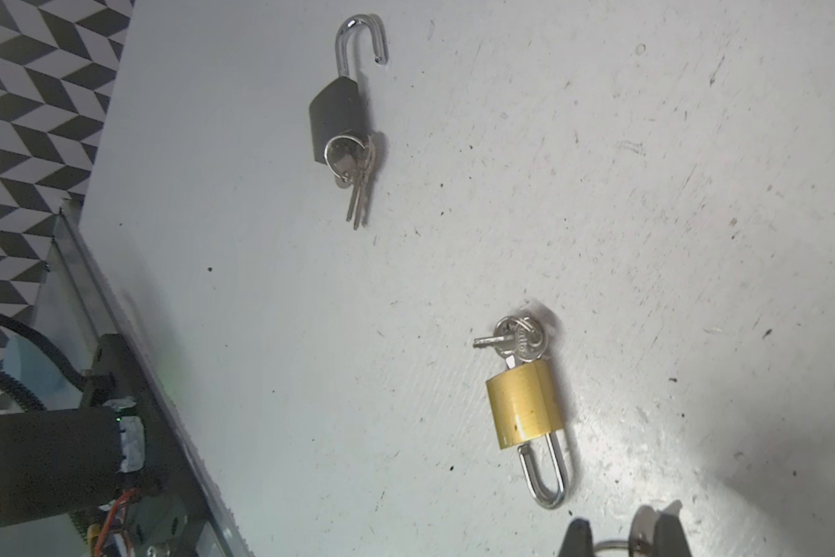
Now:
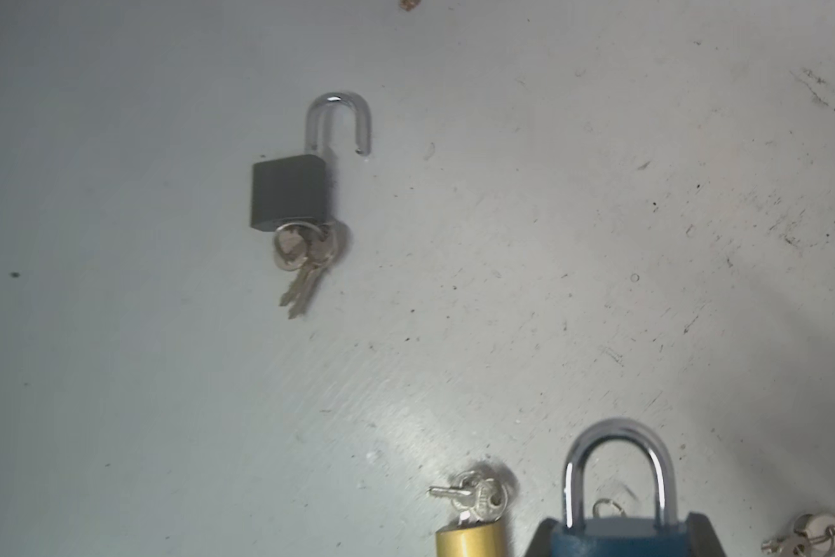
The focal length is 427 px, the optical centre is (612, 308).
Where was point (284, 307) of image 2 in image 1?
[349, 221]
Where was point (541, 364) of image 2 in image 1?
[560, 188]
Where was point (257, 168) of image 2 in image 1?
[311, 107]
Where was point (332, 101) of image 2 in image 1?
[352, 26]
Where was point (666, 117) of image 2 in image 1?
out of view
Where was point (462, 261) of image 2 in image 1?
[473, 119]
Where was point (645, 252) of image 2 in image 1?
[648, 14]
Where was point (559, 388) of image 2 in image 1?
[582, 206]
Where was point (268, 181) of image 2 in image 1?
[319, 113]
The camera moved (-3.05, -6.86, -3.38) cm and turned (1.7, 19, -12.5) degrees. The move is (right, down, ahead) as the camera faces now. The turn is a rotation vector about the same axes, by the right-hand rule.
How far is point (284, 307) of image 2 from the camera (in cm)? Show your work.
In image 1: (349, 221)
Lens distortion: small
Without the rotation = (349, 221) rotated by (-1.7, -19, 12.5) degrees = (134, 118)
Disparity in y = 118 - 307 = -189 px
Pixels from centre = 118 - 308 = -190 px
Depth = (focal length * move down - pixels from centre * move ahead) / disparity = (427 * (-6.86) - (-190) * (-3.38)) / (-189) = (-2929.22 - 642.2) / (-189) = -3571.42 / (-189) = 18.9 cm
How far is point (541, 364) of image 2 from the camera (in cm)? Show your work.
In image 1: (560, 188)
Lens distortion: small
Without the rotation = (560, 188) rotated by (-1.7, -19, 12.5) degrees = (436, 166)
Disparity in y = 166 - 364 = -198 px
Pixels from centre = 166 - 308 = -142 px
Depth = (focal length * move down - pixels from centre * move ahead) / disparity = (427 * (-6.86) - (-142) * (-3.38)) / (-198) = (-2929.22 - 479.96) / (-198) = -3409.18 / (-198) = 17.2 cm
